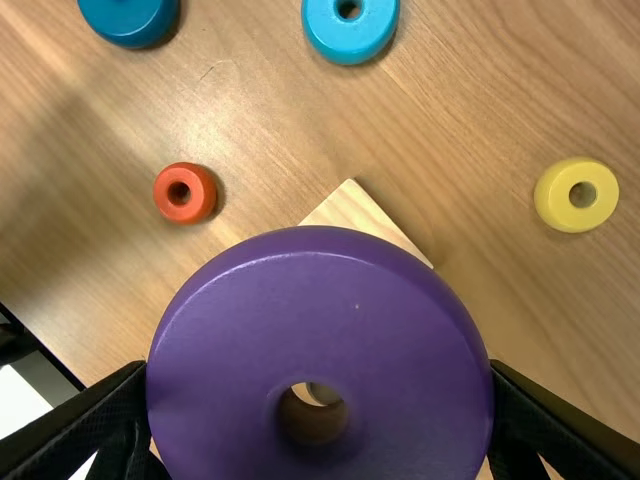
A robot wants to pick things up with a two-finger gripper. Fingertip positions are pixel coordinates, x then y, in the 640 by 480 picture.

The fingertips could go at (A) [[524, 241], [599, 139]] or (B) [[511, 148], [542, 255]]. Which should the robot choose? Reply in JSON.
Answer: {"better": "A", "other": "slips"}

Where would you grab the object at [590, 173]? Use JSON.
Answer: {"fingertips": [[559, 246], [575, 142]]}

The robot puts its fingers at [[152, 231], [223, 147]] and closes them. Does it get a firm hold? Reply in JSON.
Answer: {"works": true}

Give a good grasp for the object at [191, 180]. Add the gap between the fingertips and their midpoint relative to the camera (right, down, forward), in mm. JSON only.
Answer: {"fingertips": [[185, 148], [194, 237]], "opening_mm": 65, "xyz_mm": [-90, -35, 282]}

